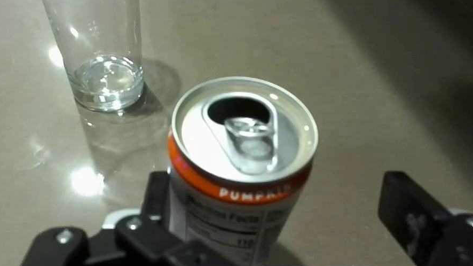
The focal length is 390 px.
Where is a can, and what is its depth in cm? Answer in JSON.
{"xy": [246, 159], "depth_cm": 14.7}
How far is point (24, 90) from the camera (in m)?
0.348
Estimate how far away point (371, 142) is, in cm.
32.4
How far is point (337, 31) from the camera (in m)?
0.433
